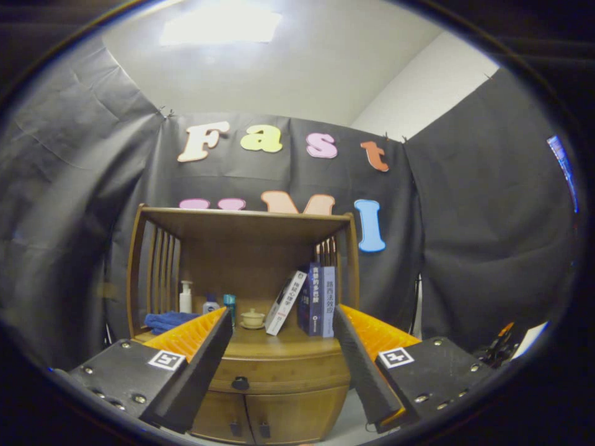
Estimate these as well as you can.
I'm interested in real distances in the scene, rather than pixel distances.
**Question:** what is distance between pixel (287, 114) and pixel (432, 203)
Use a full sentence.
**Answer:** The segment joining pixel (287, 114) and pixel (432, 203) has a length of 204.4 centimetres.

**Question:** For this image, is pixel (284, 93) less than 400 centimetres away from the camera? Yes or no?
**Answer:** Yes

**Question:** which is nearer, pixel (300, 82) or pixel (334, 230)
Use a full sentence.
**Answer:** Weighing pixel (300, 82) against pixel (334, 230) for camera distance, the nearer is pixel (334, 230).

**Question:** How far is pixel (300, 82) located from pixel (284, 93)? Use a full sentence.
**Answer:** distance from pixel (300, 82) to pixel (284, 93) is roughly 24.6 centimetres

